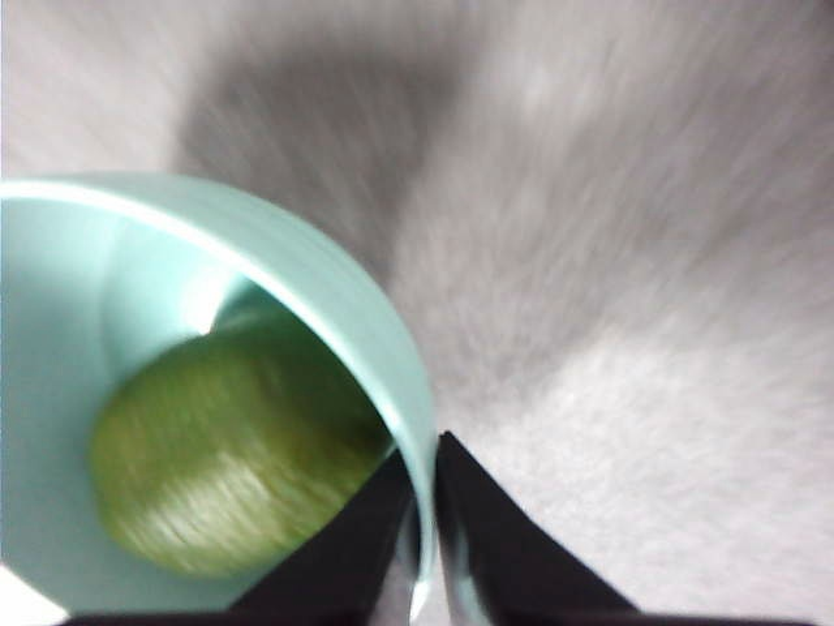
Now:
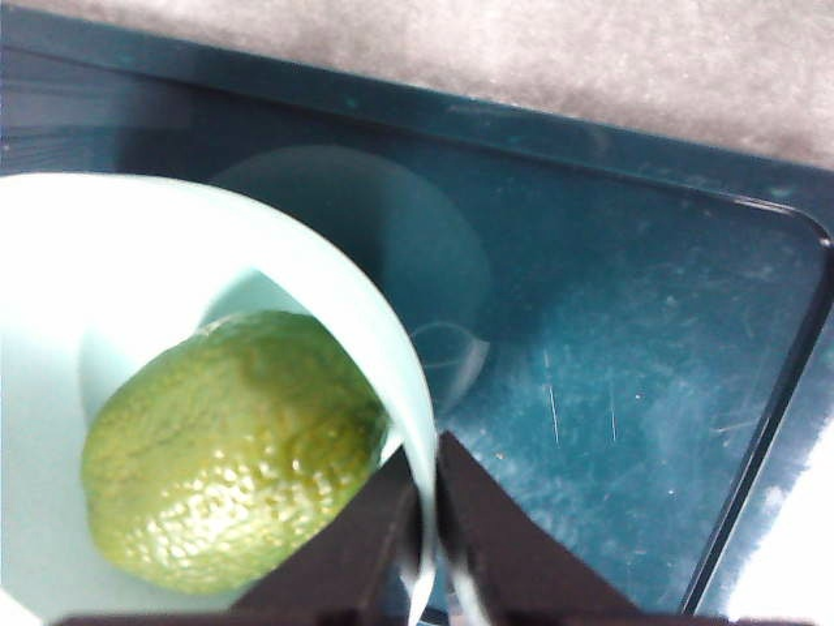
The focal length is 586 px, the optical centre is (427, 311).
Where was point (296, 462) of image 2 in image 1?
moved
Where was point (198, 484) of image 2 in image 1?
moved
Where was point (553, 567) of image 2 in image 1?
on the gripper
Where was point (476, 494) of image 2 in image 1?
on the gripper
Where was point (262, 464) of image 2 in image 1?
moved
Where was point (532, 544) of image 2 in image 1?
on the gripper
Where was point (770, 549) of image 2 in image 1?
out of view
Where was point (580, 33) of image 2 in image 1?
out of view
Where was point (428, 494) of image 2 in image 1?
moved
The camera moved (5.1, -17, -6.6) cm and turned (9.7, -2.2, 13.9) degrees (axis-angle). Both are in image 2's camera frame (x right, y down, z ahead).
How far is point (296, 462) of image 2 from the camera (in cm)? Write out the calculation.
In image 1: it moved, so can't triangulate
Estimated depth ≈ 11.7 cm
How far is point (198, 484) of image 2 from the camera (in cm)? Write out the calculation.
In image 1: it moved, so can't triangulate
Estimated depth ≈ 11.6 cm
